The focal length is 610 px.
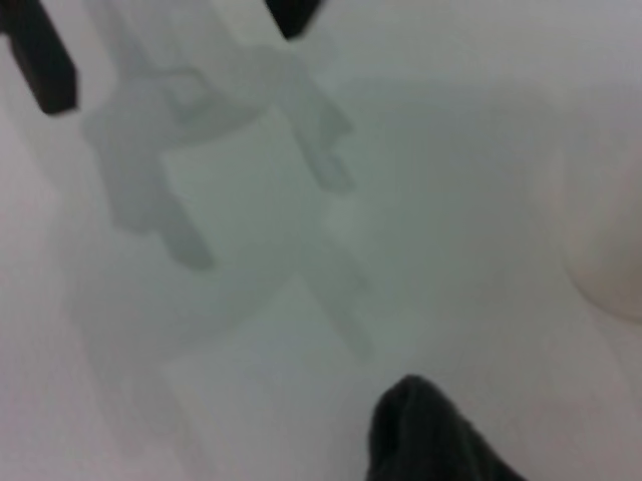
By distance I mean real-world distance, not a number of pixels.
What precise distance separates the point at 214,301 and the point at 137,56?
0.113 m

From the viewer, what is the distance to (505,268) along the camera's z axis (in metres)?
0.245

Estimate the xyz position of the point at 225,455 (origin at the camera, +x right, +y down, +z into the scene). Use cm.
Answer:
(-3.4, 7.0, 20.1)

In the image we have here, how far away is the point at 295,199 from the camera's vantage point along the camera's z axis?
9.55 inches

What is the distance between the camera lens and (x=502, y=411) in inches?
8.71

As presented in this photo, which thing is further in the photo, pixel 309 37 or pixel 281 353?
pixel 309 37

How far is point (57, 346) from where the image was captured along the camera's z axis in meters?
0.207

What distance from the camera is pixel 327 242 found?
23.7 centimetres

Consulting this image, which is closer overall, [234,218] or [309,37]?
[234,218]

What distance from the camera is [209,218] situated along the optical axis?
0.767 feet

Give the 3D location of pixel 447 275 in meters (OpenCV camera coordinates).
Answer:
(0.047, 0.013, 0.240)

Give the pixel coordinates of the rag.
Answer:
[432, 442]

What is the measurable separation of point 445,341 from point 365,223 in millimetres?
55

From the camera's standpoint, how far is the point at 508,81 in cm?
28.5

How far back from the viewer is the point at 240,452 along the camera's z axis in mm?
202

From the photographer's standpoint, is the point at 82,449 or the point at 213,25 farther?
the point at 213,25

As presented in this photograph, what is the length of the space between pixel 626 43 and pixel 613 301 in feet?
0.480

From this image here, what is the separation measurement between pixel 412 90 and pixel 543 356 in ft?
0.416
